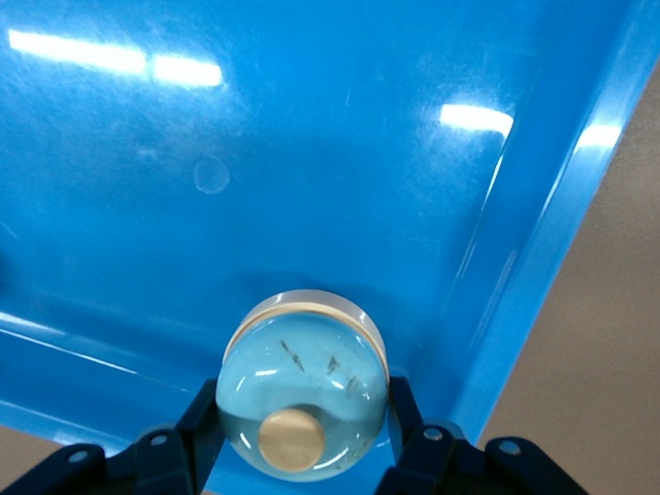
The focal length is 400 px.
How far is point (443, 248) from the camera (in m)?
0.169
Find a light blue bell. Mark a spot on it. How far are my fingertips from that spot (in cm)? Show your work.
Where the fingertips would meet: at (306, 394), depth: about 16.4 cm
Light blue bell: at (302, 381), depth: about 12.2 cm
Ahead = object depth - fingertip depth = 12.2 - 16.4 = -4.2 cm
Right of the fingertips: about 0.2 cm
Down from the fingertips: about -2.0 cm
Total distance = sqrt(ahead^2 + right^2 + down^2) = sqrt((-4.2)^2 + 0.2^2 + (-2.0)^2) = 4.7 cm
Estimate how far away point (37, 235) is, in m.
0.188
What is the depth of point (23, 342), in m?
0.200
